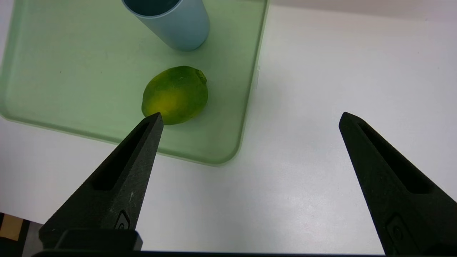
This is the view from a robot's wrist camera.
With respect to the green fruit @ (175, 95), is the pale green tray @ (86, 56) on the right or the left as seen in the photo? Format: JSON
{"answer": "left"}
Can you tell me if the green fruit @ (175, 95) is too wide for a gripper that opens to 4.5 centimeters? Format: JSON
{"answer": true}
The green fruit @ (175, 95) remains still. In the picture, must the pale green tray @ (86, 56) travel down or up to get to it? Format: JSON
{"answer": "down"}
